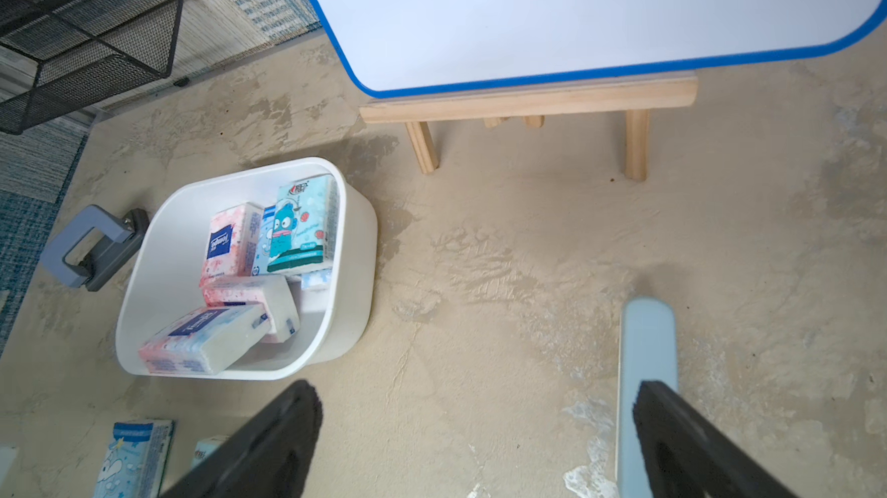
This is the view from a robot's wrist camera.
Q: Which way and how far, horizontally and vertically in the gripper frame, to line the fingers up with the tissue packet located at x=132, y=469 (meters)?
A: The alignment correction needed for the tissue packet located at x=132, y=469 in gripper coordinates is 0.314 meters left and 0.245 meters down.
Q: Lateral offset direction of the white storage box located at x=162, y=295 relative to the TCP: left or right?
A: Should be left.
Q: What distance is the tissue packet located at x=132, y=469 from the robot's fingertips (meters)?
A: Something like 0.413 meters.
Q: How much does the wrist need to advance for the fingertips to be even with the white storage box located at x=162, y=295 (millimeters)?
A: It's 200 millimeters.
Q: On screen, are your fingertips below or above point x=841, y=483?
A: The fingertips appear above point x=841, y=483 in the image.
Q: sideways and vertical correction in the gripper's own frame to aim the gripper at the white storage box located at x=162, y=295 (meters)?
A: The gripper should go 0.316 meters left and 0.134 meters down.
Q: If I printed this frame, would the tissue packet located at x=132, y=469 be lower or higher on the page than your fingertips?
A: In the frame, the tissue packet located at x=132, y=469 appears lower than the fingertips.
